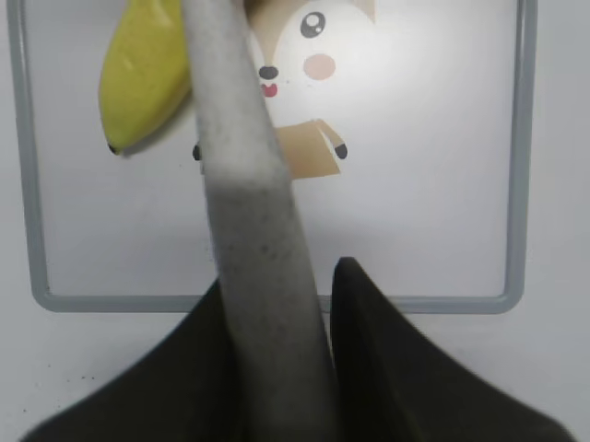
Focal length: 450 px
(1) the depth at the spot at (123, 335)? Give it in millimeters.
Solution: 227 mm or so.
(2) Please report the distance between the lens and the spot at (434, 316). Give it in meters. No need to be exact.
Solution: I'd say 0.21 m.
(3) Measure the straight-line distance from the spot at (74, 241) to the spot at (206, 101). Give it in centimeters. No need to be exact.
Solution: Close to 16 cm.
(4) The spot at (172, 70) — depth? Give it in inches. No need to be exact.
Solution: The camera is 7 in from the spot at (172, 70).
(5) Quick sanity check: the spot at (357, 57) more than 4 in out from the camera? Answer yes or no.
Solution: yes
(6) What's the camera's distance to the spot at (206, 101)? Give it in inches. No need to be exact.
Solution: Its depth is about 3 in.
